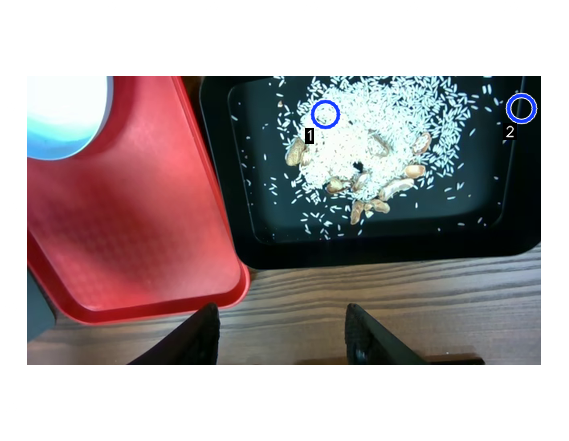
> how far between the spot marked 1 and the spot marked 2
roughly 6.2 in
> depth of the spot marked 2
roughly 8.3 in
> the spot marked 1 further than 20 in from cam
no
